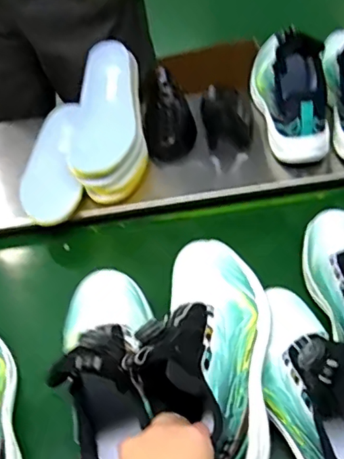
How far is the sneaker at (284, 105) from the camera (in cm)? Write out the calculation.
Edge pixels: (283, 29), (294, 164)
Actual size across the line of sight ≈ 20.0 cm
Apparent size = √((294 - 283)² + (164 - 29)²) = 135 px
Focal length ≈ 520 px
Depth = focal length × actual size / apparent size = 520 × 20.0 / 135 = 77.0 cm
